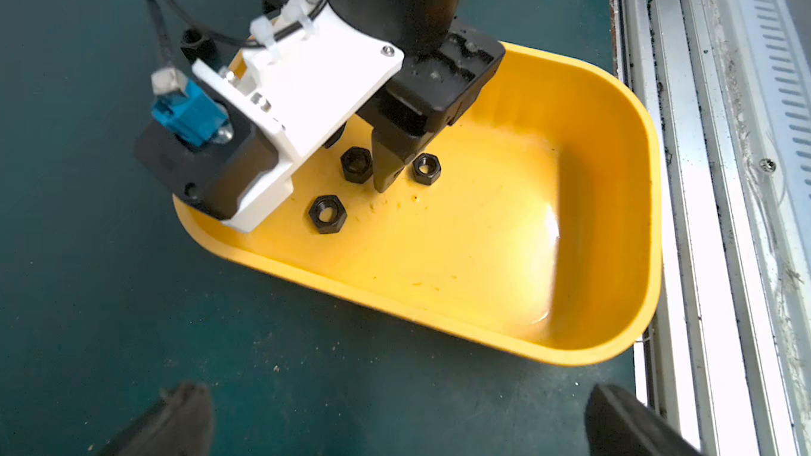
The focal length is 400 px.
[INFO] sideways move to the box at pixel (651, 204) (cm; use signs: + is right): 12.2
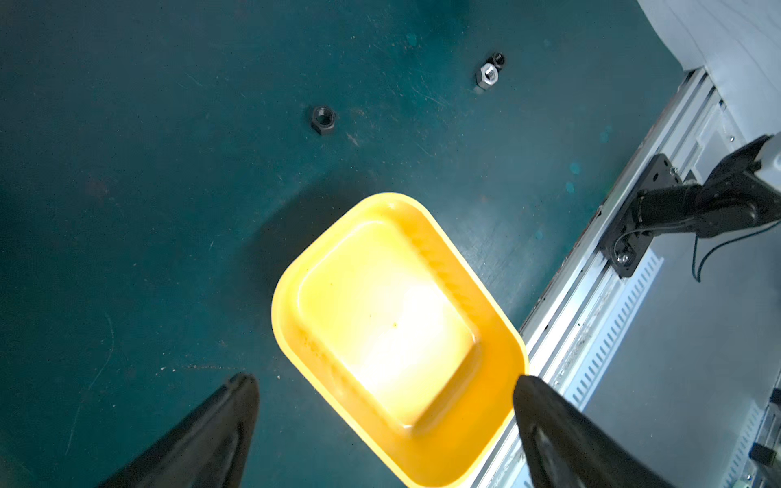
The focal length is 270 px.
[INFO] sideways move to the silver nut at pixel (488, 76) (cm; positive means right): 12.7
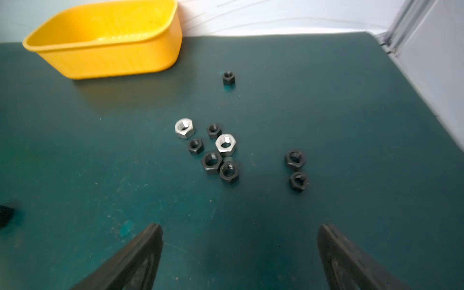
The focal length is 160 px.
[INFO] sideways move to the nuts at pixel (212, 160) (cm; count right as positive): -2.8
